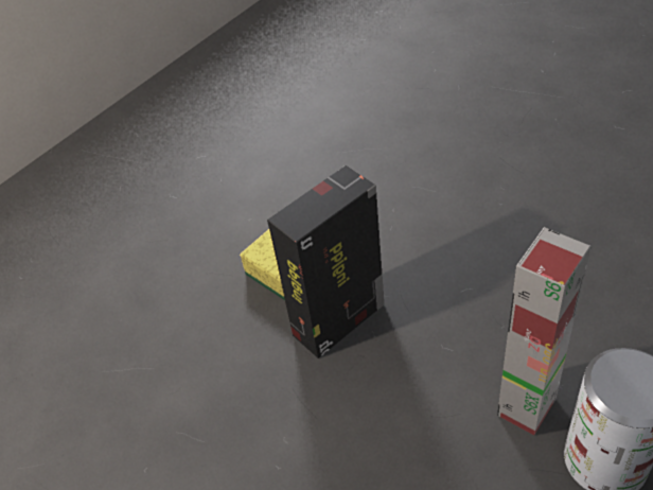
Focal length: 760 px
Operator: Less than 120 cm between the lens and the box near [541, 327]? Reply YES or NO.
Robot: YES
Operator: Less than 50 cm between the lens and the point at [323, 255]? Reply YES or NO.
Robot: NO
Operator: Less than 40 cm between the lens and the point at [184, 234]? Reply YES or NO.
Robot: NO
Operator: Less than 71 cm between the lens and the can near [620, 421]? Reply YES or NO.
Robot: YES
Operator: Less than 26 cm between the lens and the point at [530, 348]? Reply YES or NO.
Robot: NO
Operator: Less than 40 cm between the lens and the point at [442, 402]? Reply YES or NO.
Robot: NO
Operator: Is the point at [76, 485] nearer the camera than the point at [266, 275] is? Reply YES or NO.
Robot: YES
